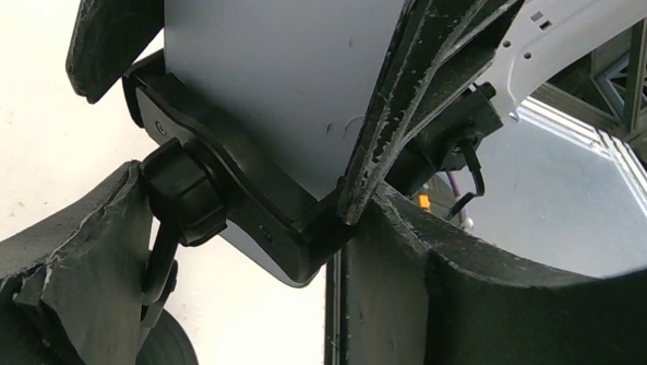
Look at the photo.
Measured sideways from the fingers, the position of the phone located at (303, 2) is 1.1 cm right.
